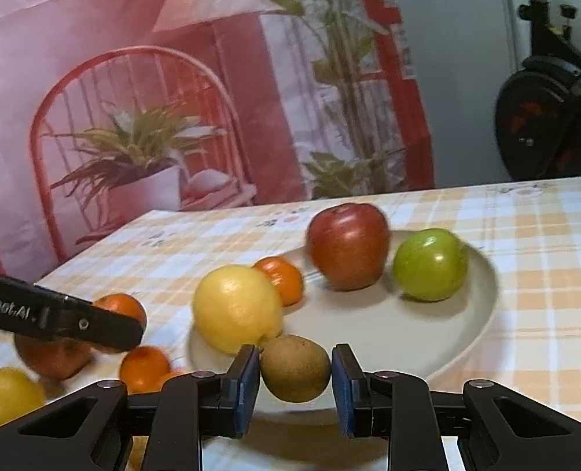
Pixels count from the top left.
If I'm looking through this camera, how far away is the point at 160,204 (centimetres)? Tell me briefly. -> Estimated at 80.2 centimeters.
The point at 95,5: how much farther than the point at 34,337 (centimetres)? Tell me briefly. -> 51.5 centimeters farther.
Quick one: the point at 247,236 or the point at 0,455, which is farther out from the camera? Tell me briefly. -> The point at 247,236 is more distant.
